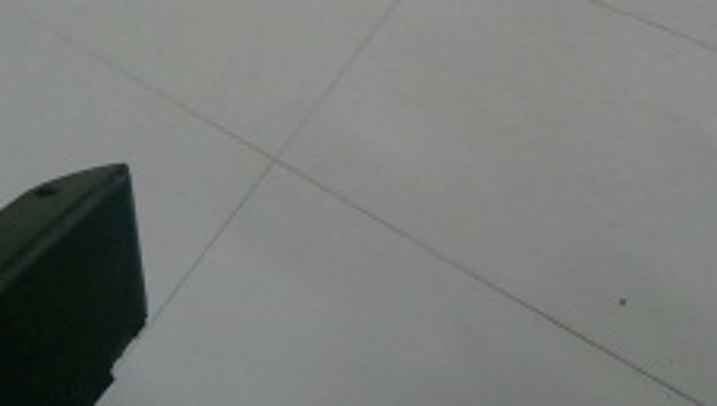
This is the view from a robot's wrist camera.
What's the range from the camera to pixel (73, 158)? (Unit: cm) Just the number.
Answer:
21.6
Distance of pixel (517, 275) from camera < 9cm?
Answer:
no
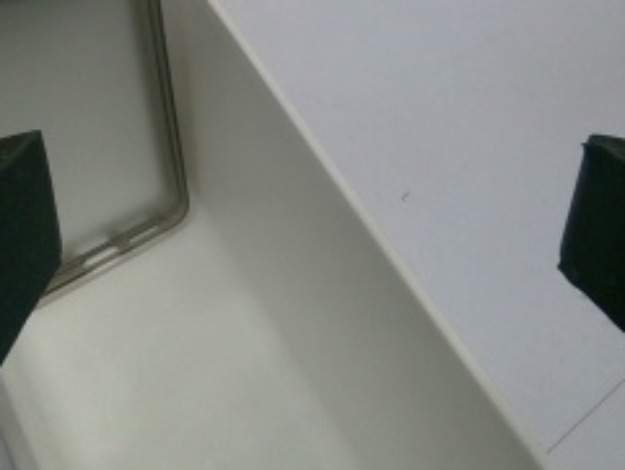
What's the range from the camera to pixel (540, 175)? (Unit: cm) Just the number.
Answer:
30.2
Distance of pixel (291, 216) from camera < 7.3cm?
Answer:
no
